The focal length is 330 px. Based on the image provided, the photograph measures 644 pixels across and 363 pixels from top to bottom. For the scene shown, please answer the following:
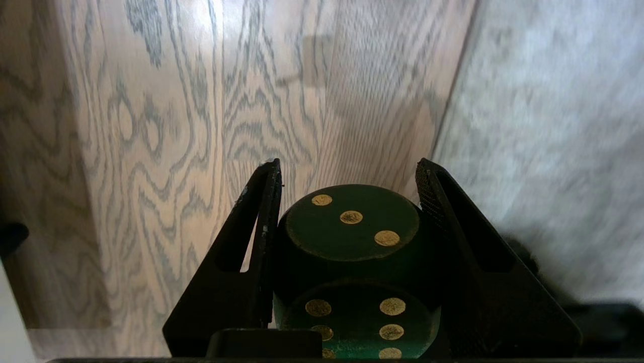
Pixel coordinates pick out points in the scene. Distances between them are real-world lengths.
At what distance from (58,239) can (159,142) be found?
23.3cm

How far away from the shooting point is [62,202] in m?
0.46

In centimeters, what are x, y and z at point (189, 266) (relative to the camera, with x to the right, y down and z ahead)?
(-21.5, 13.2, 53.7)

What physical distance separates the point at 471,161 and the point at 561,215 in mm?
225

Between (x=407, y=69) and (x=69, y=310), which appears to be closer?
(x=407, y=69)

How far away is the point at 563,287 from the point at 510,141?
390 mm

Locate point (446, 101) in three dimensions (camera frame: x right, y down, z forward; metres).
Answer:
(0.171, -0.115, 0.447)

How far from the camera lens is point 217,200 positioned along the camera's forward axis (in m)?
0.48

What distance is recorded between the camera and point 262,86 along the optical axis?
409 mm

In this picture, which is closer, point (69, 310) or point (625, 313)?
point (625, 313)

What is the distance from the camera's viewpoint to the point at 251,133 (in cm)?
43.7

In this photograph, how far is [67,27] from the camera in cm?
35.3

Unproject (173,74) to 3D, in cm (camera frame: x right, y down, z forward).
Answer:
(-17.4, -13.2, 38.9)

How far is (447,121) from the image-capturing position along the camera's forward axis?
0.46 metres

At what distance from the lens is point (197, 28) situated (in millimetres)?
368

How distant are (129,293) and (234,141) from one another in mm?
338

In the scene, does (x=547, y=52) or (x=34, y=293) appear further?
(x=34, y=293)

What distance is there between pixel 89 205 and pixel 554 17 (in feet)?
2.17

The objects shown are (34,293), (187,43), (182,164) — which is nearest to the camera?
(187,43)

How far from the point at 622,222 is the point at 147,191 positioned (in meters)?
0.80

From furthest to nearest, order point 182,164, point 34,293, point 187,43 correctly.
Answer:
1. point 34,293
2. point 182,164
3. point 187,43

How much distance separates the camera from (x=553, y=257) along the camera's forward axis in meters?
0.62

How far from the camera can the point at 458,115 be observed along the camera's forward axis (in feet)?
1.48
